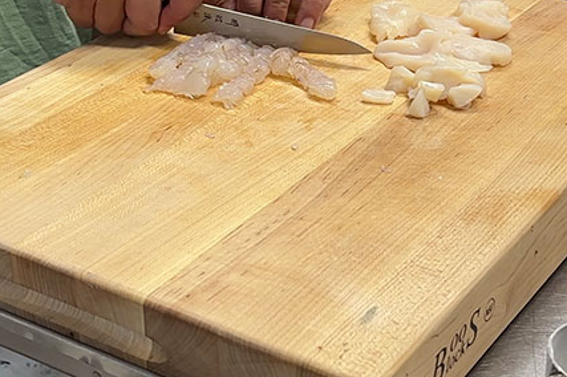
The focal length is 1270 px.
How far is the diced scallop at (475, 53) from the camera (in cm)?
115.1
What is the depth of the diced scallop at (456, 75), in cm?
107.8
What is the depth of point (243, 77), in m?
1.115
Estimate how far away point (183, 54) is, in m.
1.162
